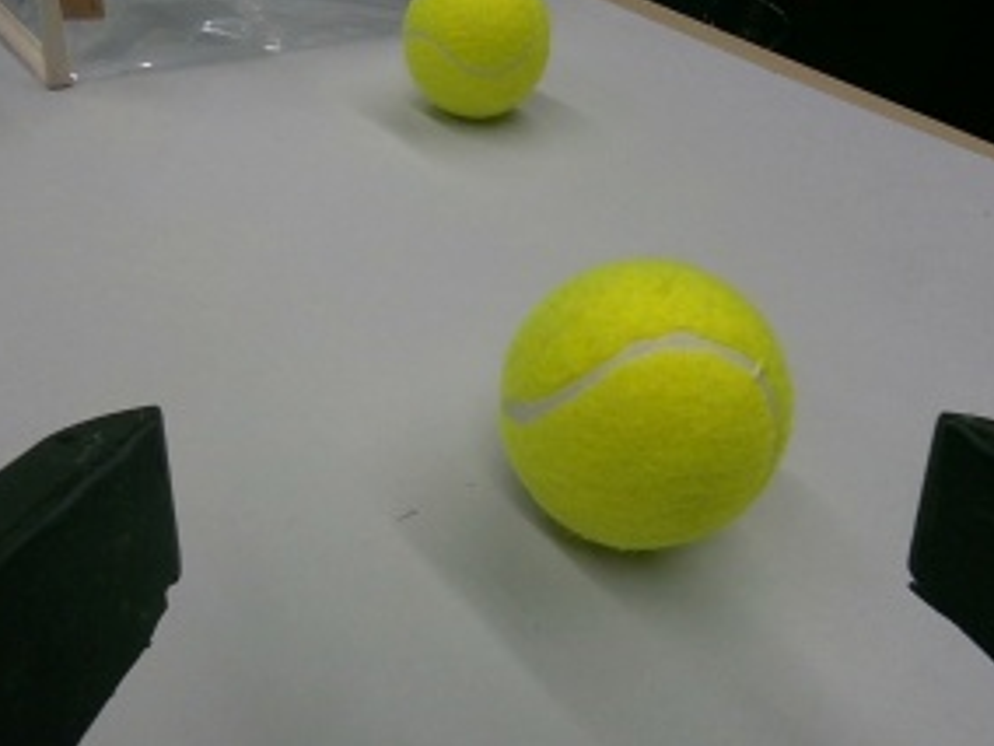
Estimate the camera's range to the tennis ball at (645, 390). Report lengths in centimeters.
14.7 centimeters

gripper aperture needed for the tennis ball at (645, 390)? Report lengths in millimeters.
61 millimeters

